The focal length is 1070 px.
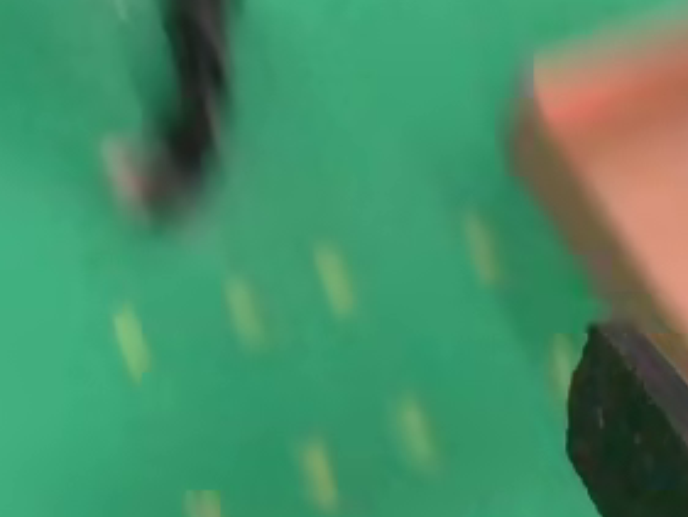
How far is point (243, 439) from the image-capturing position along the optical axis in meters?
0.399

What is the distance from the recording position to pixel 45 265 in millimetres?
424

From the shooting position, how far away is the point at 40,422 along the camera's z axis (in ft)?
1.278

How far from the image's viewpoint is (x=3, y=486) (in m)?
0.374

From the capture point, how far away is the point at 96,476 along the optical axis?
38.2 centimetres

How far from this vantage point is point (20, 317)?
1.349 ft

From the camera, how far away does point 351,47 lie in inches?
20.20
